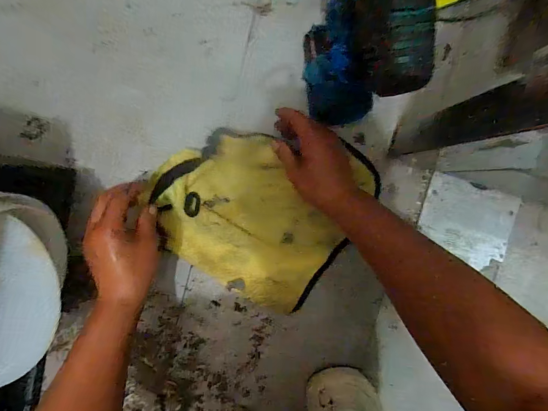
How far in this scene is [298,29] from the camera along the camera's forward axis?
401 millimetres

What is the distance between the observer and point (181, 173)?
391mm

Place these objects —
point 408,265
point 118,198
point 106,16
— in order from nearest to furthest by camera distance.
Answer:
point 408,265 → point 118,198 → point 106,16

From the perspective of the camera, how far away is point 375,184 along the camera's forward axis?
0.41m

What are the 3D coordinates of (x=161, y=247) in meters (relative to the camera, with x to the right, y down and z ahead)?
(-0.152, 0.056, 0.407)

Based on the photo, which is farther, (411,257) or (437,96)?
(437,96)

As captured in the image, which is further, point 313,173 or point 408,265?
point 313,173

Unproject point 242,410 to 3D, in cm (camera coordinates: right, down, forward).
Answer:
(-4.6, 29.9, 43.9)

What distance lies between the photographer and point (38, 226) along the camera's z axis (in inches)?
11.92

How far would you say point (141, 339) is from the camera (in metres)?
0.42

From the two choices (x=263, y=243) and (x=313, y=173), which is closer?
(x=313, y=173)

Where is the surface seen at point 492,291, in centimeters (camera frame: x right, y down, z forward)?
(16.7, 6.6, 22.9)

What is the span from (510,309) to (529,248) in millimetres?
298

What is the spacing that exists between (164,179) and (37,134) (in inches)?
7.48

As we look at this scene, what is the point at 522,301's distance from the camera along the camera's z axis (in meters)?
0.44

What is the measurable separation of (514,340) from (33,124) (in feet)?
1.83

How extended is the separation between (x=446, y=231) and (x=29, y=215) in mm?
498

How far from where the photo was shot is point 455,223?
16.63 inches

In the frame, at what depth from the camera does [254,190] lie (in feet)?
1.32

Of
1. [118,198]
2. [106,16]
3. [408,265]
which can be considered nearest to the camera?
[408,265]

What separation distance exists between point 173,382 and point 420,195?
441mm

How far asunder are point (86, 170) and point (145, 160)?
0.265ft

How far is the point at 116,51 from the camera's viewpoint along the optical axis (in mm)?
403
